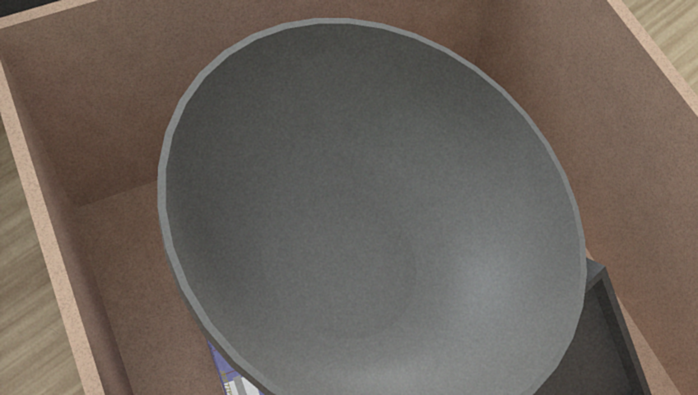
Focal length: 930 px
The image puts the bowl at column 369, row 218 at a depth of 44.7 cm.
The spot at column 318, row 298 is at a depth of 41.9 cm.
Ranking the spot at column 121, row 121 and the spot at column 688, row 202 by depth, the farther comes out as the spot at column 121, row 121.
The camera sees the spot at column 486, row 192 at a depth of 45.1 cm.
